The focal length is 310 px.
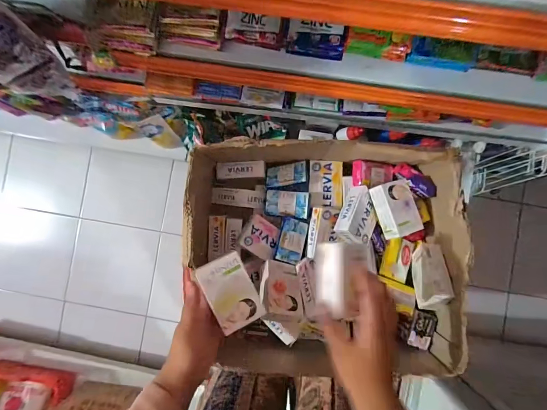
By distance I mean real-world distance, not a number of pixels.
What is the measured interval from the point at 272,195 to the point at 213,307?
0.796ft

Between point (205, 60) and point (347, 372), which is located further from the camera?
point (205, 60)

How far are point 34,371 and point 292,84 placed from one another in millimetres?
1073

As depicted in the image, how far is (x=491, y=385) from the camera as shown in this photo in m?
1.027

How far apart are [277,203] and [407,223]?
0.227 metres

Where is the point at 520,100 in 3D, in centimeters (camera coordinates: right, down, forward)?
(41.1, -17.5, 50.9)

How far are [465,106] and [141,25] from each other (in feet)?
1.838

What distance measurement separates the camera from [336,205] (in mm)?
573

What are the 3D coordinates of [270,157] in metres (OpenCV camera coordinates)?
(-0.006, -0.092, 0.582)

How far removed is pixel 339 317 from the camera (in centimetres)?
36.8

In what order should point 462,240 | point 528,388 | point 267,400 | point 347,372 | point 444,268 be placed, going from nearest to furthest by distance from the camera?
point 347,372, point 462,240, point 444,268, point 267,400, point 528,388

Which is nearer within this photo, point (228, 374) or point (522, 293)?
point (228, 374)

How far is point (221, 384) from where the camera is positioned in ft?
2.163

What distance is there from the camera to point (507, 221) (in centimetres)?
102.8

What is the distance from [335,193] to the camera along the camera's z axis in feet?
1.895

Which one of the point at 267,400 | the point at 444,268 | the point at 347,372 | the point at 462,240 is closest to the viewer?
the point at 347,372

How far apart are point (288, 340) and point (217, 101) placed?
489 mm

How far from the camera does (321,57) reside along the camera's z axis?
482 millimetres

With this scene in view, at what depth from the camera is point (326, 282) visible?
406 mm

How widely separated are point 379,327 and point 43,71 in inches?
22.79

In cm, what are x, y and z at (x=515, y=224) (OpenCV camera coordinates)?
(79.8, 6.6, 100.8)

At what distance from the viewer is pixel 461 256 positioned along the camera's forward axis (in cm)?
45.6

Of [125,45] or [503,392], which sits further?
[503,392]
